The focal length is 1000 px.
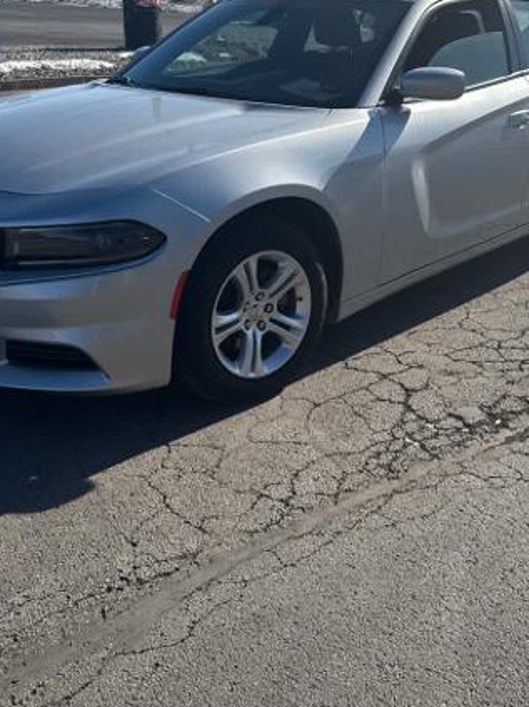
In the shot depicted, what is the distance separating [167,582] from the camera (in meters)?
2.95

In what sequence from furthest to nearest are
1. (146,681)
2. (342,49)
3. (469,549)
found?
(342,49), (469,549), (146,681)

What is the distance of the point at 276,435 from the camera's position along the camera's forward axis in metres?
3.77

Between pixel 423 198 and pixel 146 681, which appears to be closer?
pixel 146 681

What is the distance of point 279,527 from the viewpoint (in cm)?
320

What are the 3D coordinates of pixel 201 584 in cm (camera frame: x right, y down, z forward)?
(-18, 66, 294)

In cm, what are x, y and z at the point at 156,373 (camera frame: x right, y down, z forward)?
(-39, 7, 363)

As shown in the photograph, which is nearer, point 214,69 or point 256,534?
point 256,534

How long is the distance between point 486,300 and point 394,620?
2647 mm

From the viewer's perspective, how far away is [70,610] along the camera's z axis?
2840mm

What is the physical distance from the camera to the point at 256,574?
2978 millimetres

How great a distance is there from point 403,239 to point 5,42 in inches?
699

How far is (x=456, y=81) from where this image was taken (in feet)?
13.7

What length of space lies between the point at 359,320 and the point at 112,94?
159cm

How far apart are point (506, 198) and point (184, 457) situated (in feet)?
7.59

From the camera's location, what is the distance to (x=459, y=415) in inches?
154

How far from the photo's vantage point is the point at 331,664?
262cm

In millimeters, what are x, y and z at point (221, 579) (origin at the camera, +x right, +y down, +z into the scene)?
(-123, 648, 2964)

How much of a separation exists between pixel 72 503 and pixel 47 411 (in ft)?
2.22

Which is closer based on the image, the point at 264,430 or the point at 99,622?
the point at 99,622

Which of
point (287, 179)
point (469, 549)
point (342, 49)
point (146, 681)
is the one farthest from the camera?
point (342, 49)

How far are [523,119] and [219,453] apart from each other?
98.0 inches

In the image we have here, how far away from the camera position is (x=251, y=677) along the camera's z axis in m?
2.57
